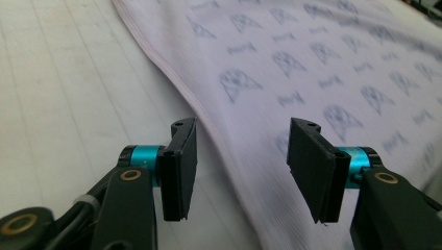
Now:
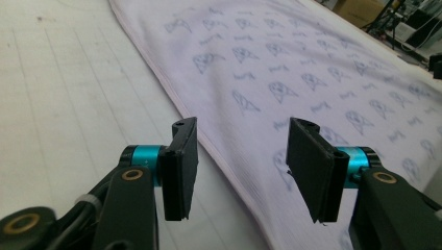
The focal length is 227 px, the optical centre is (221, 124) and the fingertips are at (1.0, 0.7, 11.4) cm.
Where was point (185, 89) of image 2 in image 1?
[177, 58]
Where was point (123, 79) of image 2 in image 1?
[113, 43]
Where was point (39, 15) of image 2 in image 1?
out of view
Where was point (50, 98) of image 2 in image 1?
[33, 63]
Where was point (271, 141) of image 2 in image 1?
[276, 119]
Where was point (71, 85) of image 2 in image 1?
[56, 50]
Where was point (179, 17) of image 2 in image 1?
out of view
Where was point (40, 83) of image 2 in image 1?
[22, 48]
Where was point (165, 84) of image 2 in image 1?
[150, 53]
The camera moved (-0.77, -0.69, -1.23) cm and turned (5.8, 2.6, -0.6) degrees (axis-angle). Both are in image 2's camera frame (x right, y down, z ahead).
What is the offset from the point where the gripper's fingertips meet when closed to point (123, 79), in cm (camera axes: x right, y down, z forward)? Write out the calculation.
In image 1: (113, 43)
Lens distortion: small
Corrected for the turn = (113, 43) rotated by (-5.8, -2.6, 0.6) degrees = (104, 65)
Parallax in x = 104 - 123 = -19 px
Pixels from centre = 104 - 221 = -117 px
Depth = (focal length * move right - pixels from centre * move ahead) / parallax = (227 * (-0.77) - (-117) * (-1.23)) / (-19) = (-174.79 - 143.91) / (-19) = -318.7 / (-19) = 16.8 cm
Right of the camera = (x - centre x) * depth / focal length = (123 - 221) * 16.8 / 227 = -7.3 cm
Down from the camera = (y - centre y) * depth / focal length = (79 - 124) * 16.8 / 227 = -3.3 cm
From the fingertips = (right, down, depth) - fingertips = (-7.3, -3.3, 16.8) - (1.0, 0.7, 11.4) = (-8.3, -4.0, 5.4) cm
Is that point where the fingertips would close? no
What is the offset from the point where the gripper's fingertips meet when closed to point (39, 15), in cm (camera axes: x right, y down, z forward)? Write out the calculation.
In image 1: out of view, so can't triangulate
Depth ~ 19.0 cm
Right of the camera ~ -15.4 cm
Down from the camera ~ -9.3 cm
From the fingertips = (right, down, depth) - fingertips = (-15.4, -9.3, 19.0) - (1.0, 0.7, 11.4) = (-16.4, -10.0, 7.6) cm
Is that point where the fingertips would close? no
